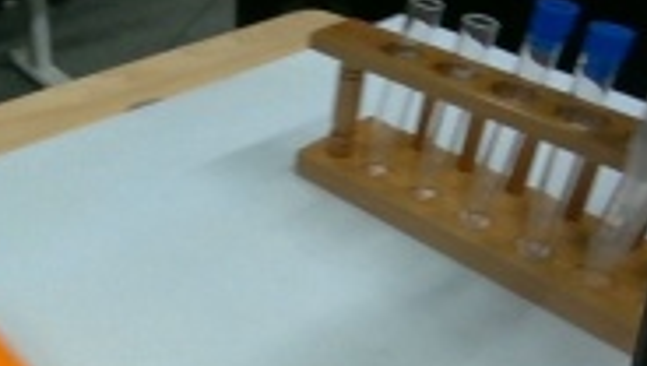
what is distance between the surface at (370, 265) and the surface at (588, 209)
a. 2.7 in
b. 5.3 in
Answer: b
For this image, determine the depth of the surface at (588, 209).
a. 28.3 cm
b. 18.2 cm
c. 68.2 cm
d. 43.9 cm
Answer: d
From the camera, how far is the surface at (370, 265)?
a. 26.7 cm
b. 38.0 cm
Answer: b
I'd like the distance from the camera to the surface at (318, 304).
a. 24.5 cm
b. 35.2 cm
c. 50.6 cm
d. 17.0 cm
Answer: b
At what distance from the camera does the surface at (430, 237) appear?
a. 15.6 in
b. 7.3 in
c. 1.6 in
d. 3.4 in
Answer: a
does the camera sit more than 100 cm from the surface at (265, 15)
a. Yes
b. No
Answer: a
